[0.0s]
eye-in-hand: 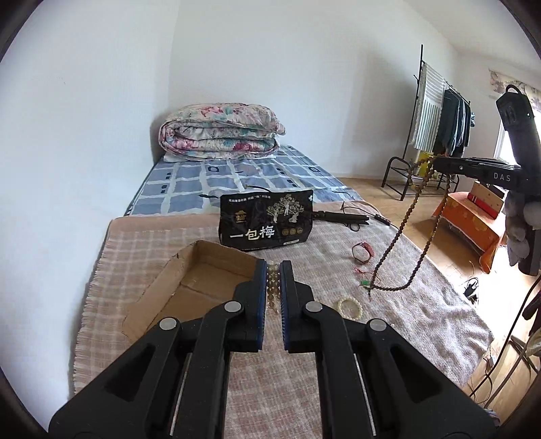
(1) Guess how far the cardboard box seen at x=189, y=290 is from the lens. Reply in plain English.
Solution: 37.6 cm.
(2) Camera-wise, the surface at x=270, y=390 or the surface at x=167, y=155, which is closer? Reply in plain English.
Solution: The surface at x=270, y=390 sits closer.
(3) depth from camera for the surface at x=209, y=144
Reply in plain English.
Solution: 111.4 cm, roughly.
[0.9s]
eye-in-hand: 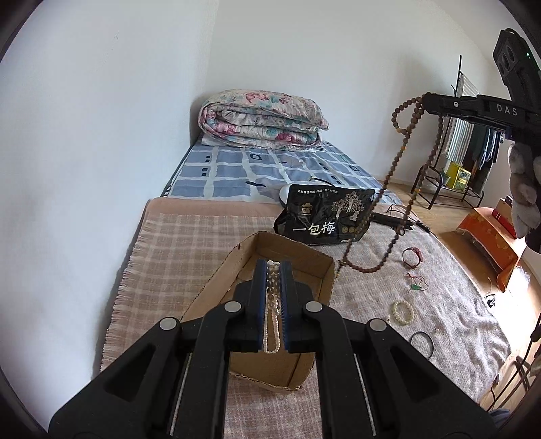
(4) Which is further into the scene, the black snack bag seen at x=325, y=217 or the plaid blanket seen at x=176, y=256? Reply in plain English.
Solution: the black snack bag
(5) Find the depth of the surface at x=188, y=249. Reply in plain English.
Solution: That's 41.7 cm.
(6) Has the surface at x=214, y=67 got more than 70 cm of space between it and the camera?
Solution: Yes
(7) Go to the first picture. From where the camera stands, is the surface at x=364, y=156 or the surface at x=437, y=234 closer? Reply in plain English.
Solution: It's the surface at x=437, y=234.
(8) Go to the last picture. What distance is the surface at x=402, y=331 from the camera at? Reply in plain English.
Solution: 30.2 cm from the camera.
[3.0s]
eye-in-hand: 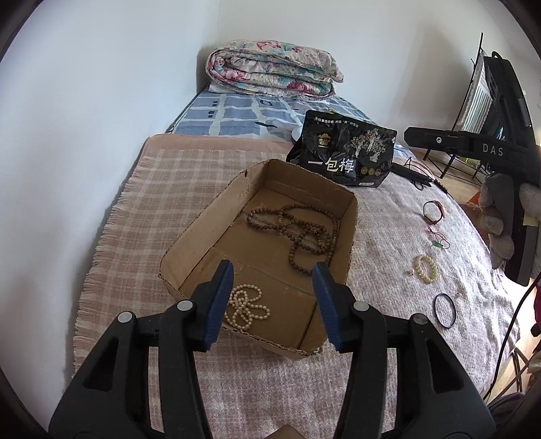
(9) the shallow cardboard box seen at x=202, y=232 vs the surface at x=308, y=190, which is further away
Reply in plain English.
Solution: The surface at x=308, y=190, it's more distant.
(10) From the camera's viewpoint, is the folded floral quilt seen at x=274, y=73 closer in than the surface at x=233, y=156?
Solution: No
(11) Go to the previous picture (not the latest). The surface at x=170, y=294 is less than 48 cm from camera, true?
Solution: Yes
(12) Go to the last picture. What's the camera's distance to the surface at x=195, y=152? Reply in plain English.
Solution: Close to 44.4 cm.
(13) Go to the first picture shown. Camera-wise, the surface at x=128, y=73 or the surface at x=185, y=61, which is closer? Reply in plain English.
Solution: The surface at x=128, y=73 is nearer the lens.
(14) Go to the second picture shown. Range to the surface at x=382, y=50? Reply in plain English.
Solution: That's 123.5 cm.
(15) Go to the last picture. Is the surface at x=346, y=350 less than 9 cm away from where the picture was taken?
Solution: Yes
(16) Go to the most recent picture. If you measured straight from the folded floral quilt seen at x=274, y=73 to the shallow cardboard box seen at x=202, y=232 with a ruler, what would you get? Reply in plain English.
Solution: approx 102.3 cm
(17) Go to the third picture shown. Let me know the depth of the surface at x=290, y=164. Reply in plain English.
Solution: Its depth is about 34.2 cm.
